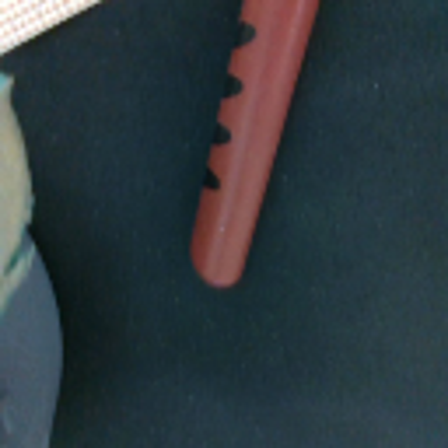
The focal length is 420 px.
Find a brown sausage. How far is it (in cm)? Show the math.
Position in the image: (267, 61)
Endpoints: (219, 130), (273, 146)
Span in pixels = √((273 - 219)² + (146 - 130)²) = 56 px
True span ≈ 1.7 cm
Distance = focal length · true span / span in pixels = 420 · 1.7 / 56 = 12.8 cm
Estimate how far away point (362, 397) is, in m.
0.19
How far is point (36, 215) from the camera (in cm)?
16.4
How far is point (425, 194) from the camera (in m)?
0.16
